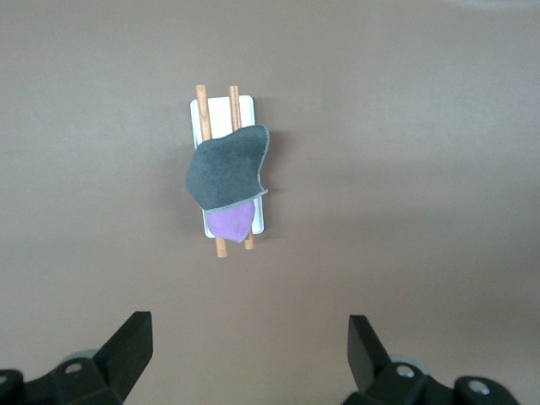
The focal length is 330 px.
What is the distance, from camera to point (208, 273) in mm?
615

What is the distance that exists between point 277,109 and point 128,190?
29.5 centimetres

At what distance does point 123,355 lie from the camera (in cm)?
12.1

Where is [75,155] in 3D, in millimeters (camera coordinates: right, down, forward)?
(-333, -81, 568)

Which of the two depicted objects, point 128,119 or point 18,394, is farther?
point 128,119

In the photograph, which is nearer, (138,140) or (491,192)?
(138,140)

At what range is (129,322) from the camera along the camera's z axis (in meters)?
0.139

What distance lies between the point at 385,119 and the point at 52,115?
569 millimetres

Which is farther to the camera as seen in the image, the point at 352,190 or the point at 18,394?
the point at 352,190

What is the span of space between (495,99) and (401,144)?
0.620 ft

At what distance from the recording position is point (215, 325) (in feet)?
2.072

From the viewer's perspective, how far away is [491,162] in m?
0.611

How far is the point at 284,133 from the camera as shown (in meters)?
0.583

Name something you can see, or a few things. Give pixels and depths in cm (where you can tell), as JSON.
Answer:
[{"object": "towel", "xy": [227, 171], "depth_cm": 46.3}, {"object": "rack", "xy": [246, 107]}]

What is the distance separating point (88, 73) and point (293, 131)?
0.353m

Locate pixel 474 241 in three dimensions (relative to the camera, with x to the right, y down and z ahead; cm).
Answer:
(39.3, 7.5, 63.3)

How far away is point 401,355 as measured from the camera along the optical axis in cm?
66.3

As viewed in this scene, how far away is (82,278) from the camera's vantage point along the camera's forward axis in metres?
0.602
